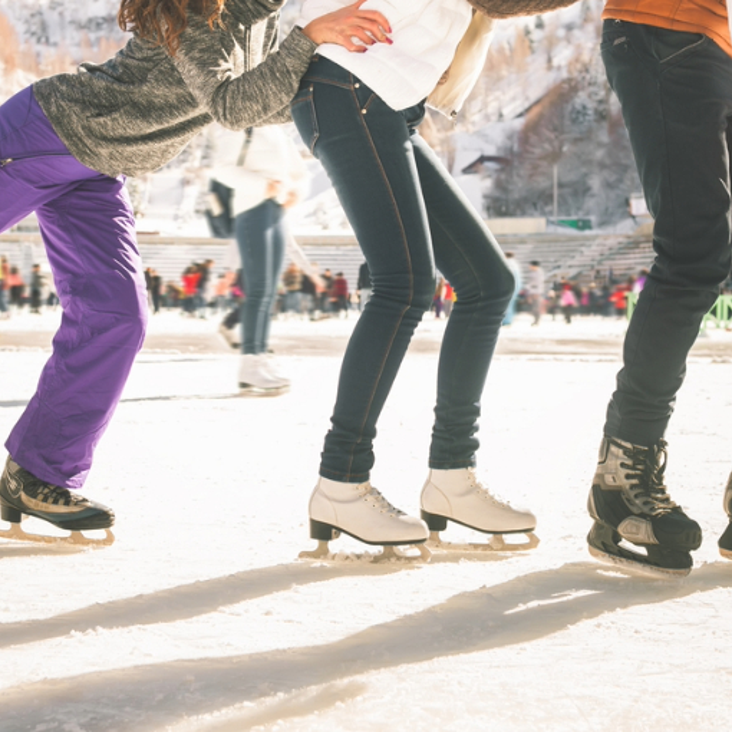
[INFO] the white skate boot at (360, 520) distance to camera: 119 inches
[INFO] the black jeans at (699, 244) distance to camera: 118 inches
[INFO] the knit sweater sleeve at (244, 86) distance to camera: 116 inches
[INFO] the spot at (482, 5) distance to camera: 119 inches
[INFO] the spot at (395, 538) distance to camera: 119 inches
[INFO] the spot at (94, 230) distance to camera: 128 inches
